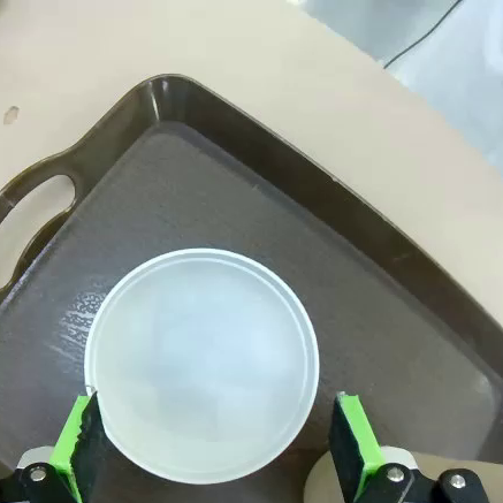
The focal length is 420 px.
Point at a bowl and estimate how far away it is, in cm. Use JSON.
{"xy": [202, 364], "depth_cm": 22.0}
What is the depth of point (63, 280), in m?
0.244
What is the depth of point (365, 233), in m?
0.265
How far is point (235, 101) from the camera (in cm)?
28.1
